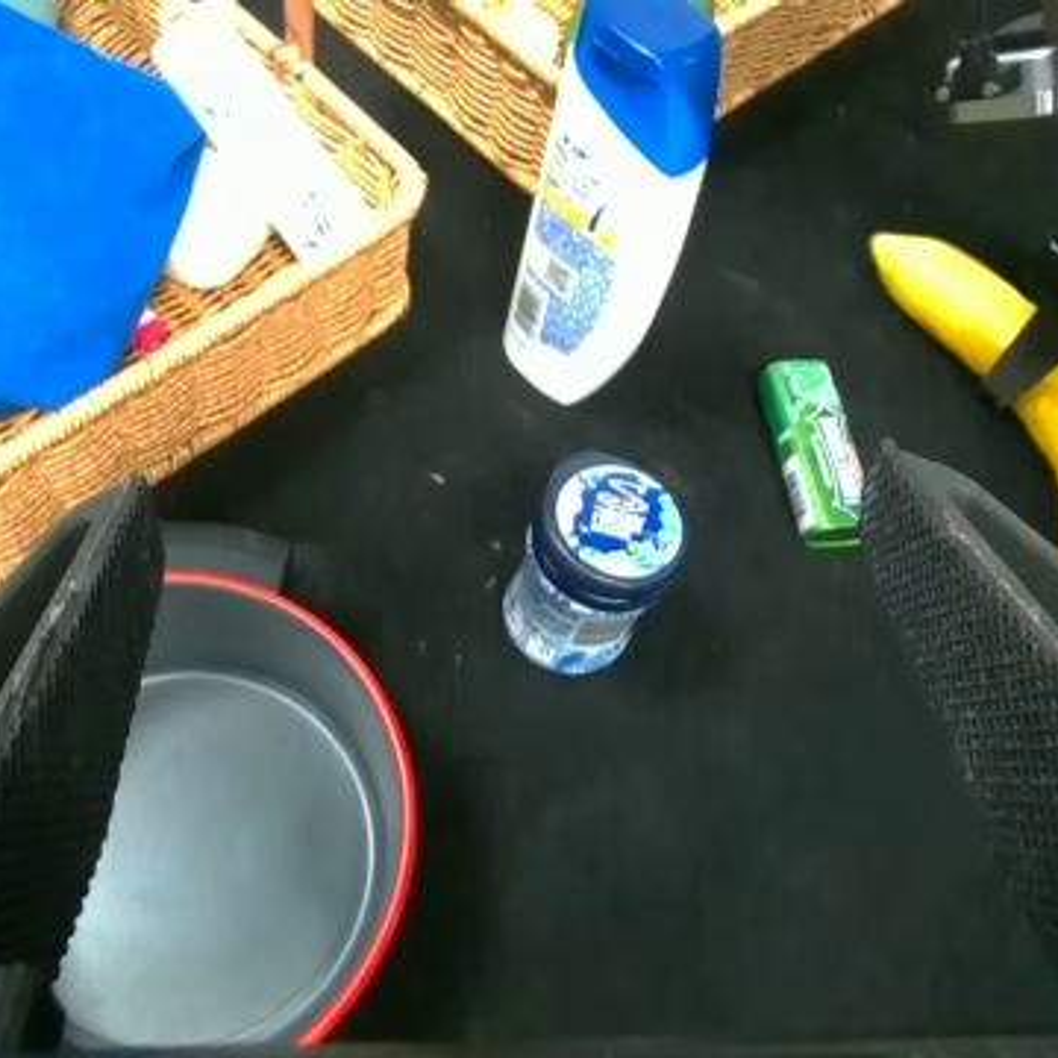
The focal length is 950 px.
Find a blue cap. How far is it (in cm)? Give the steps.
Position in the image: (645, 60)
Endpoints: (592, 88), (718, 88)
Size in the image = 718 − 592 = 126 px
Actual size ≈ 3.8 cm
Distance = focal length × actual size / size in the image = 950 × 3.8 / 126 = 28.7 cm
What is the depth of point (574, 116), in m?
0.31
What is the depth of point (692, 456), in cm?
40.3
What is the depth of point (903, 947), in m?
0.32
